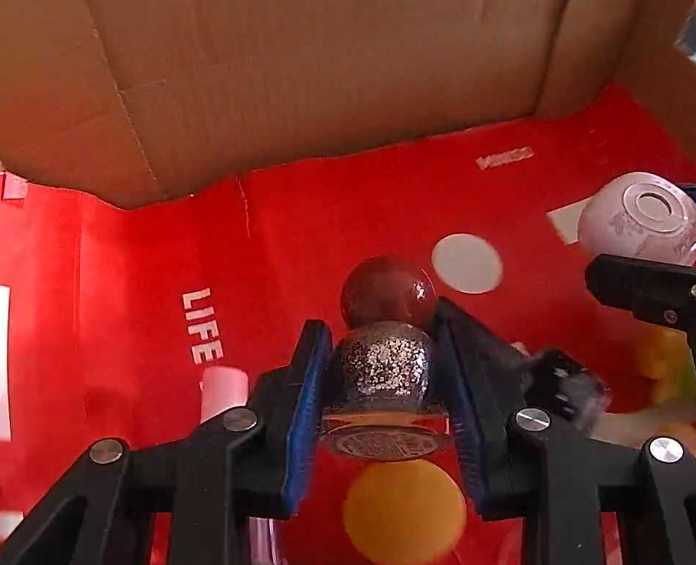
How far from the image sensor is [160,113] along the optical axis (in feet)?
0.547

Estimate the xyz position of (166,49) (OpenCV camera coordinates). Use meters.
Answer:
(-0.071, -0.085, 0.143)

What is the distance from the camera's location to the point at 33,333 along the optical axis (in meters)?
0.142

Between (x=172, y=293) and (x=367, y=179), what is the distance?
0.349 ft

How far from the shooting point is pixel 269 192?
206 millimetres

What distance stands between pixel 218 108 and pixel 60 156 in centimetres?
7.6

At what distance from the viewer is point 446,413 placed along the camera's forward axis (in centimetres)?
10.1

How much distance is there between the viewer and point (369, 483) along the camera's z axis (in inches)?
5.16

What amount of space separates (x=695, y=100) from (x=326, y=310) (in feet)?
0.743

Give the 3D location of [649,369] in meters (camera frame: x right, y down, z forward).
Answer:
(0.118, 0.039, 0.149)

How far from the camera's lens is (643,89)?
0.694 feet

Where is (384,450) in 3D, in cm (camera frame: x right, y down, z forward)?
(0.8, 4.2, 10.6)

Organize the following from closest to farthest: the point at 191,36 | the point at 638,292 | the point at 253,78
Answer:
the point at 638,292, the point at 191,36, the point at 253,78

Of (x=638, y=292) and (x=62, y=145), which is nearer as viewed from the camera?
(x=638, y=292)

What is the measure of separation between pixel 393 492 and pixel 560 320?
105 millimetres

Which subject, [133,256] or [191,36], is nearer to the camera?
[191,36]

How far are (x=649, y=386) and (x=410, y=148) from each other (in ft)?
0.553

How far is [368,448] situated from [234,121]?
0.146 m

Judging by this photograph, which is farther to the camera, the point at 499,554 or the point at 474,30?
the point at 474,30

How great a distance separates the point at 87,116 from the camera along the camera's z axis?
0.504ft

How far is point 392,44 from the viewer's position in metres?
0.174

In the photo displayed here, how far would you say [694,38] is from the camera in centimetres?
72.2

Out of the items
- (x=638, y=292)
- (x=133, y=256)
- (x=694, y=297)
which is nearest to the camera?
(x=694, y=297)
